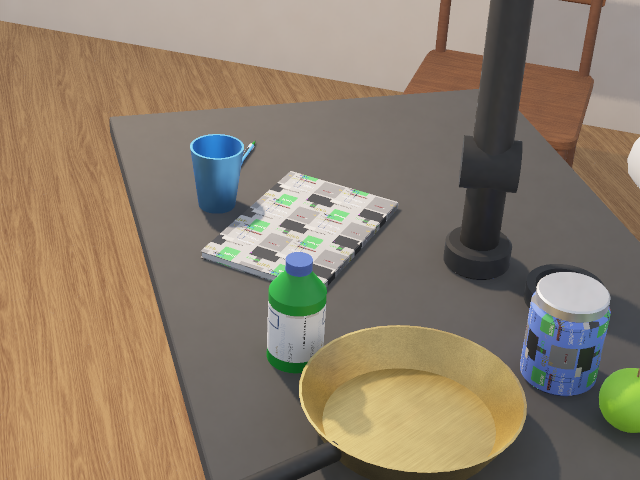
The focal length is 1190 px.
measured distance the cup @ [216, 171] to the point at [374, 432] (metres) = 0.48
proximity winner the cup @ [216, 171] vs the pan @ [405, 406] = pan
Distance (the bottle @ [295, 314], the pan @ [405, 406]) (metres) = 0.16
